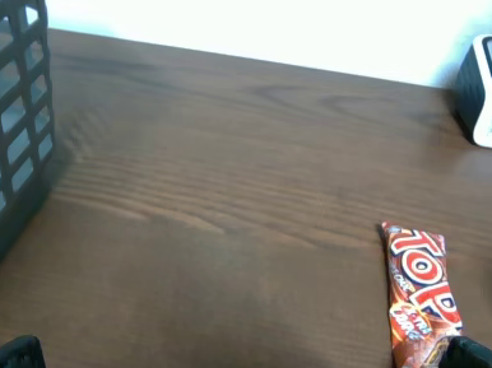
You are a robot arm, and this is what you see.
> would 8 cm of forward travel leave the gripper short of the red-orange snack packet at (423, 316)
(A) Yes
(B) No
(A)
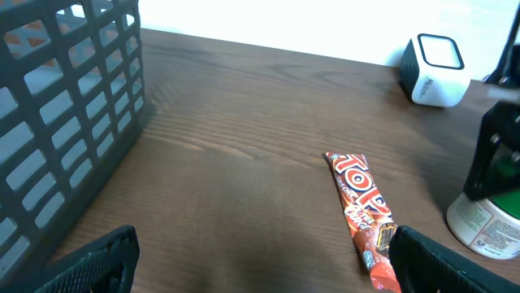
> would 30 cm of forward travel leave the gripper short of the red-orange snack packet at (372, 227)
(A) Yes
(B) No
(B)
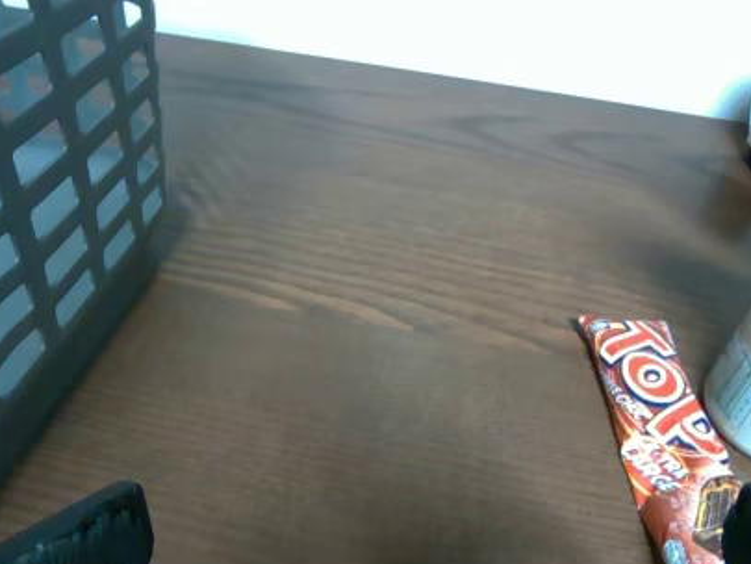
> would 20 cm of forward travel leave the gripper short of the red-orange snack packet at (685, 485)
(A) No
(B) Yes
(A)
